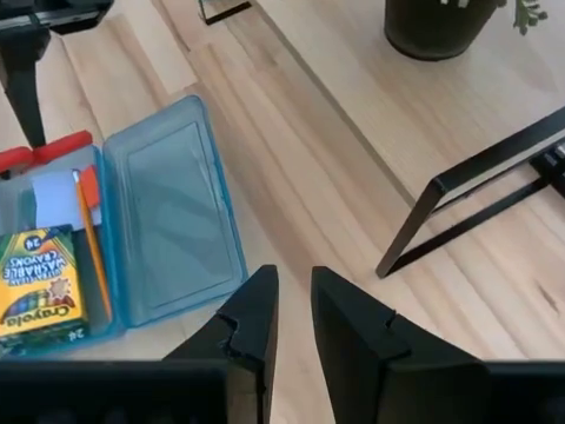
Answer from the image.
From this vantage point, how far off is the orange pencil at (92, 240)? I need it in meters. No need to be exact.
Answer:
I'd estimate 0.38 m.
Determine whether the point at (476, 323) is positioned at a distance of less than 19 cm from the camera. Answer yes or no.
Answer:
No.
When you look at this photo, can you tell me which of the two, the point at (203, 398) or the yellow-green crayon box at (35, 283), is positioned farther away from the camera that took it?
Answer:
The yellow-green crayon box at (35, 283) is the more distant one.
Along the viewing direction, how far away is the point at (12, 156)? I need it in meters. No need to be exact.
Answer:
That's 0.20 m.
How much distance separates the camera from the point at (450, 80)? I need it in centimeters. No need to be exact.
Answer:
It's about 27 cm away.
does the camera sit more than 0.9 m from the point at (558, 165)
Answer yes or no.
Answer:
No.
